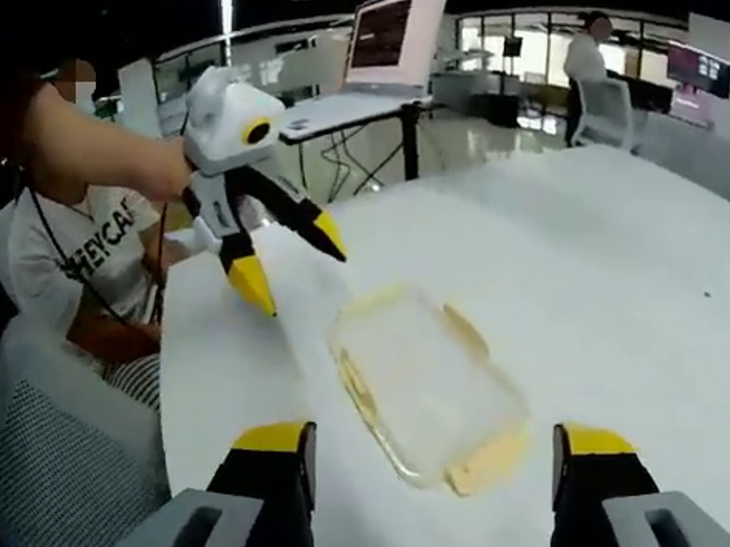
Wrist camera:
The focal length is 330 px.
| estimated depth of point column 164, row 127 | 4132 mm |
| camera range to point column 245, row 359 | 291 mm |
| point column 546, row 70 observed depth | 3698 mm |
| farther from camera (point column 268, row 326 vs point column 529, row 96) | Point column 529, row 96 |
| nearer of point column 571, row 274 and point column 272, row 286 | Point column 571, row 274 |
